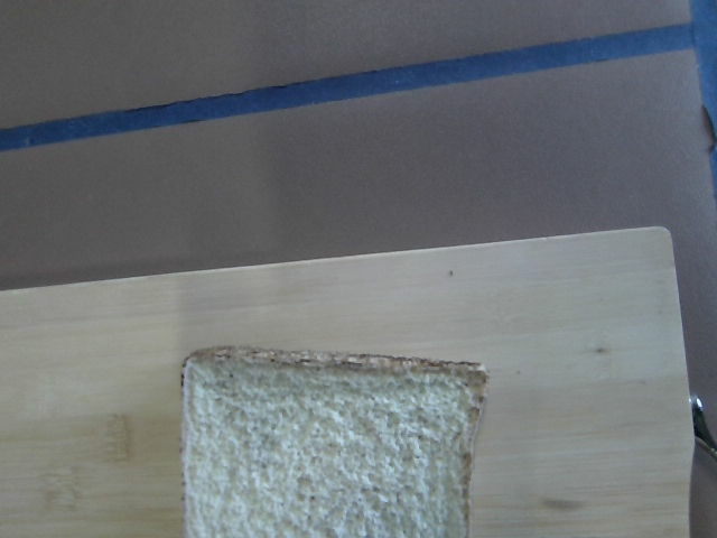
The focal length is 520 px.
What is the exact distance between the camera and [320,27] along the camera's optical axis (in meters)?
0.221

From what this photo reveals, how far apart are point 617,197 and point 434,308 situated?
87 mm

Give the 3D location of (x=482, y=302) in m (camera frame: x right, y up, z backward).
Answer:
(0.047, -0.013, -0.198)

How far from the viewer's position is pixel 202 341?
208 millimetres

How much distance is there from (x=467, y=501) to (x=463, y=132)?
144mm

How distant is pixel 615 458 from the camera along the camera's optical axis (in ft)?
0.628

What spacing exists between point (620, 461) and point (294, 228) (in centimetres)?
15.5

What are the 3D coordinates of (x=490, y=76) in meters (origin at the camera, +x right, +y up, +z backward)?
(0.054, 0.079, -0.214)

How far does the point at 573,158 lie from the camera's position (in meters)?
0.210

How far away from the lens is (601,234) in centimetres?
19.6

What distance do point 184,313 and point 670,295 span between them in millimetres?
187

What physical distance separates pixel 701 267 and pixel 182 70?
0.231 m

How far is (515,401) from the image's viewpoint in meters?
0.195

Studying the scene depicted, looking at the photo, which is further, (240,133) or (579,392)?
(240,133)

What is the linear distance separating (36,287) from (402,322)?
0.155 metres

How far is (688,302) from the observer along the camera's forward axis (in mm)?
204

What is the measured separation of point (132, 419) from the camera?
0.684ft

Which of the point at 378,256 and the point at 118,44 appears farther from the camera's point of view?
the point at 118,44

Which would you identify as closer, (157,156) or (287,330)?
(287,330)

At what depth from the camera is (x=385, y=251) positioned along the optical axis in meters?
0.216

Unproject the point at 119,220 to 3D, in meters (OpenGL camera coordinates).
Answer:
(-0.106, 0.021, -0.227)
